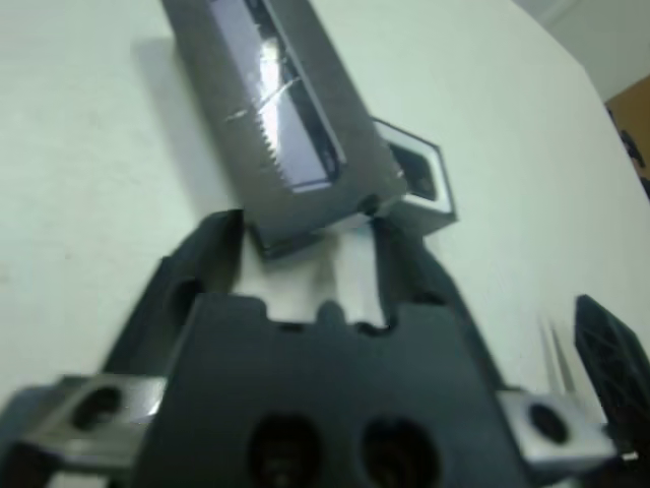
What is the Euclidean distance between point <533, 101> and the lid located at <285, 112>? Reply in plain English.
A straight line from point <533, 101> to the lid located at <285, 112> would be 40.3cm long.
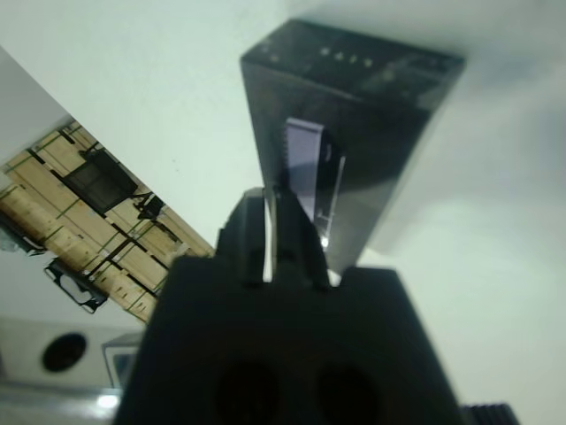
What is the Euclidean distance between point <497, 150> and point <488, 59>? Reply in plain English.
A straight line from point <497, 150> to point <488, 59> would be 2.6cm long.
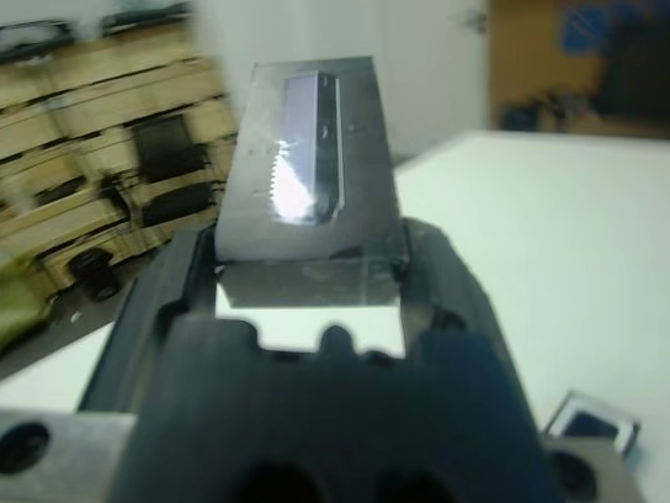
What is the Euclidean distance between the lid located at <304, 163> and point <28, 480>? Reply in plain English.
A straight line from the lid located at <304, 163> to point <28, 480> would be 9.8cm long.
